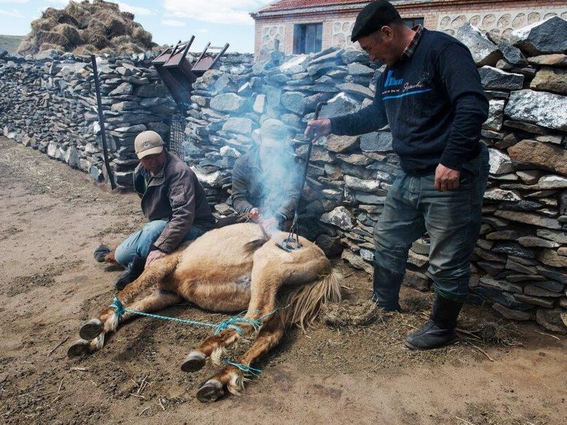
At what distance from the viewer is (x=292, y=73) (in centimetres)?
508

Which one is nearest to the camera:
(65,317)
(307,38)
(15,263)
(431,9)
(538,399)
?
(538,399)

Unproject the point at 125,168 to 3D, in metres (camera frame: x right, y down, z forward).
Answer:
(-3.45, -0.95, 8.89)

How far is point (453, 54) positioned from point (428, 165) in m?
0.75

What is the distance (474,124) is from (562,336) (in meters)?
2.18

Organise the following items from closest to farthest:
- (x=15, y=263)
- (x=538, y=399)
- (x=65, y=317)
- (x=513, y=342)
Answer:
(x=538, y=399)
(x=513, y=342)
(x=65, y=317)
(x=15, y=263)

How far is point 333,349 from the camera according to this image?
3.32 metres

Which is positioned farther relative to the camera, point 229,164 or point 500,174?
point 229,164

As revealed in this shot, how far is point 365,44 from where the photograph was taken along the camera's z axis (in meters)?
2.93

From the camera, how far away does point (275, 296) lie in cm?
360

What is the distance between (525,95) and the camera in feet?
11.0

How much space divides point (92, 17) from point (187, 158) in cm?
1385

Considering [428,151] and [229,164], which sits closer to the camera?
[428,151]

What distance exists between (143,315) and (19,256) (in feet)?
9.64

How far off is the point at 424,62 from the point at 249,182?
273cm

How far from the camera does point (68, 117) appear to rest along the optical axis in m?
10.4

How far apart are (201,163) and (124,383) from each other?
396cm

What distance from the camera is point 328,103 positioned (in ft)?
15.1

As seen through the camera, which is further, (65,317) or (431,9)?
(431,9)

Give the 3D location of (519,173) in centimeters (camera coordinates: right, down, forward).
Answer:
(199, -33, 347)

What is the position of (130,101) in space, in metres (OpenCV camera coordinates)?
(-3.27, -2.38, 8.68)

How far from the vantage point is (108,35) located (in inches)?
659

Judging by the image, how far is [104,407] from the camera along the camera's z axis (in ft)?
9.19
